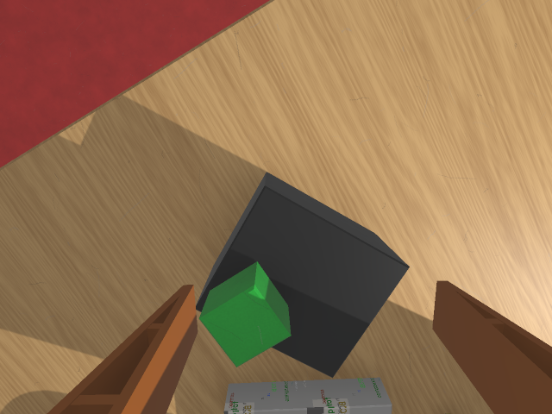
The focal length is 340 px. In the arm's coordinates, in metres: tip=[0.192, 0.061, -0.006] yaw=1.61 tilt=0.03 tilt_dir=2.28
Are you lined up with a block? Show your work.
Block: pixel (246, 315)
Spot straight below the gripper: (298, 243)
Offset right in the image ≈ -0.025 m
Offset up in the image ≈ -0.021 m
Image right, in the arm's axes = (cos(yaw), sin(yaw)) = (cos(1.61), sin(1.61)) = (-0.039, 0.999)
Image up, in the arm's axes = (-sin(yaw), cos(yaw)) = (-0.999, -0.039)
Move = offset right · image right + offset up · image up = -0.025 · (-0.039, 0.999) + (-0.021) · (-0.999, -0.039) = (0.022, -0.024) m
New position = tip + move = (0.192, 0.061) + (0.022, -0.024) = (0.214, 0.037) m
Distance to move = √(0.022² + (-0.024)²) = 0.033 m
Lined up (within 0.02 m)? 0.033 ≥ 0.02, so no
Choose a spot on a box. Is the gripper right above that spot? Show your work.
Box: pixel (311, 270)
Spot straight below the gripper: (298, 243)
Offset right in the image ≈ 0.006 m
Offset up in the image ≈ -0.014 m
Image right, in the arm's axes = (cos(yaw), sin(yaw)) = (cos(1.61), sin(1.61)) = (-0.039, 0.999)
Image up, in the arm's axes = (-sin(yaw), cos(yaw)) = (-0.999, -0.039)
Move = offset right · image right + offset up · image up = 0.006 · (-0.039, 0.999) + (-0.014) · (-0.999, -0.039) = (0.014, 0.007) m
New position = tip + move = (0.192, 0.061) + (0.014, 0.007) = (0.206, 0.068) m
Distance to move = √(0.014² + 0.007²) = 0.016 m
Lined up (within 0.02 m)? 0.016 < 0.02, so yes
